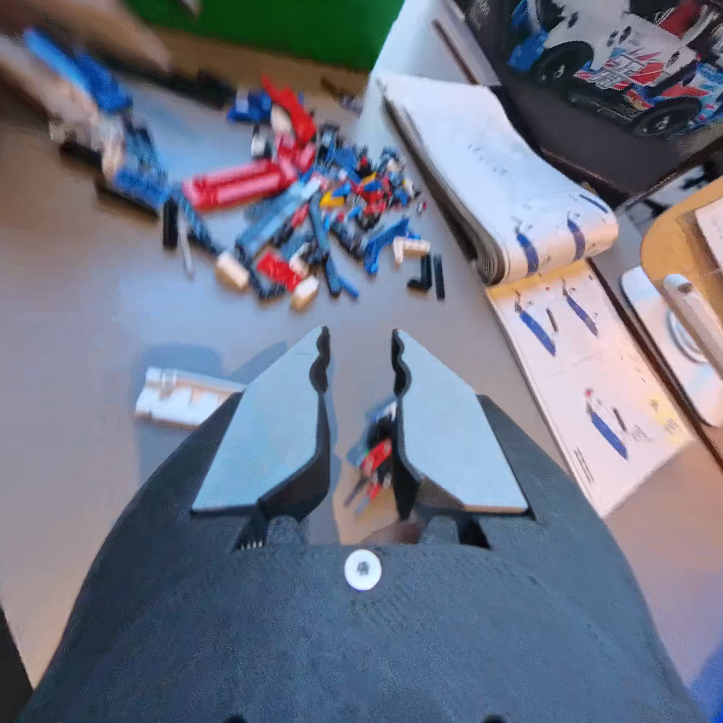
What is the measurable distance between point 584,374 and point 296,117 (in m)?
0.39

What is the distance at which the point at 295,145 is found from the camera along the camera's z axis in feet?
0.89

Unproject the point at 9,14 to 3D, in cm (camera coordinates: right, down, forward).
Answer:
(-19.1, -18.8, 16.4)

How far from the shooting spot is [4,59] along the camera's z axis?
7.90 inches

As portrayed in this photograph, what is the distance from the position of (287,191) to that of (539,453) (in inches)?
10.56

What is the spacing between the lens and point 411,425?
0.08 metres

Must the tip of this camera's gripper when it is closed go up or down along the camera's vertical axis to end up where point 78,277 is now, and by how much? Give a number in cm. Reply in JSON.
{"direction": "up", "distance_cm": 3.9}

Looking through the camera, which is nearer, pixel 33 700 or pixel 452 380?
pixel 33 700

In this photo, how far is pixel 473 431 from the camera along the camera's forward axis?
0.267 feet

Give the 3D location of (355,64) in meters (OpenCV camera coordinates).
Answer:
(-0.006, -0.327, 0.334)

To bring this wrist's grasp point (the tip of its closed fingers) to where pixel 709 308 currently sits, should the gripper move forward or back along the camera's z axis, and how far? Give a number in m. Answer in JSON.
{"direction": "forward", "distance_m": 0.149}

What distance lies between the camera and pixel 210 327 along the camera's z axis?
8.31 inches

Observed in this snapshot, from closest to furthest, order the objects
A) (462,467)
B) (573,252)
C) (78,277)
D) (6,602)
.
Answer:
(462,467) → (6,602) → (78,277) → (573,252)

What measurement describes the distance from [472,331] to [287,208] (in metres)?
0.20

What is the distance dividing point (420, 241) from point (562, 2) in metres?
0.38

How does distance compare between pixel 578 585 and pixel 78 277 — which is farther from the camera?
pixel 78 277

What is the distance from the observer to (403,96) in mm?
355

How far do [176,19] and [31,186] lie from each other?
0.20 meters

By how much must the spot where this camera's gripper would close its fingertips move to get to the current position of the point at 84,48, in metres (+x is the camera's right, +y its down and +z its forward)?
(-0.210, -0.224, 0.078)

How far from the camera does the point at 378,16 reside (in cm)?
29.5

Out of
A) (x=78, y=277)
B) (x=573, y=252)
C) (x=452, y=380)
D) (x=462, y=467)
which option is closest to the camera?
(x=462, y=467)

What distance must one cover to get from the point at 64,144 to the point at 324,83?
242 mm

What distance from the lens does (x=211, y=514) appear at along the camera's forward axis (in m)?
0.06

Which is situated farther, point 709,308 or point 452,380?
point 709,308

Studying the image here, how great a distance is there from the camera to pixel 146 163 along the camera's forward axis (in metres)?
0.22

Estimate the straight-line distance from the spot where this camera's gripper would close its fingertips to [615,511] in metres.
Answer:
0.32

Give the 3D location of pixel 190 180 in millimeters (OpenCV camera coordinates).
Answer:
(-133, -141, 236)
